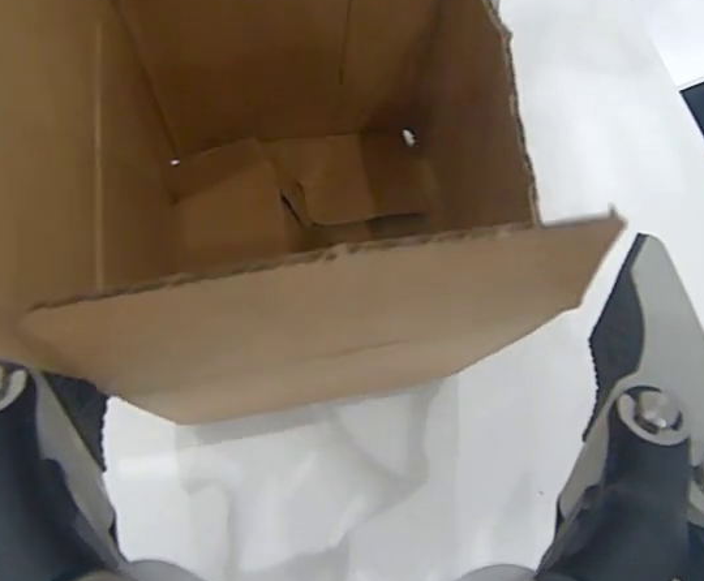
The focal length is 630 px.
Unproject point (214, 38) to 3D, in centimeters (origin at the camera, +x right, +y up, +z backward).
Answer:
(-3.0, 5.6, -13.2)

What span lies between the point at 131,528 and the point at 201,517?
18 mm

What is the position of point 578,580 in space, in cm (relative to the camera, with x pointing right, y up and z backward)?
(2.3, -3.0, -6.8)

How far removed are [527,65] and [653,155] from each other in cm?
5.3

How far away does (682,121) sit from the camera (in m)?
0.220

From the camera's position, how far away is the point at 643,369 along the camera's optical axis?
95mm

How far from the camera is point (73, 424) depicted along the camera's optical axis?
90mm

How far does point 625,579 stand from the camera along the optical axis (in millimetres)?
69

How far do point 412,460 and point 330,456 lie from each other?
0.022 meters

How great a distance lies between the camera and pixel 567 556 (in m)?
0.072

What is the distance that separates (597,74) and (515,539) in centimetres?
15.8

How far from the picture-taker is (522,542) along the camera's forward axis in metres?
0.175

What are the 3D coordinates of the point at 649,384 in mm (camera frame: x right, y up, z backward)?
(42, -13, -92)

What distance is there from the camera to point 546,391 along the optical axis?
0.188m

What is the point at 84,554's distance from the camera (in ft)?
0.231

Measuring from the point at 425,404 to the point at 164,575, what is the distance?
12.4 centimetres

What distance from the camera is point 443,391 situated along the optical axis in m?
0.184
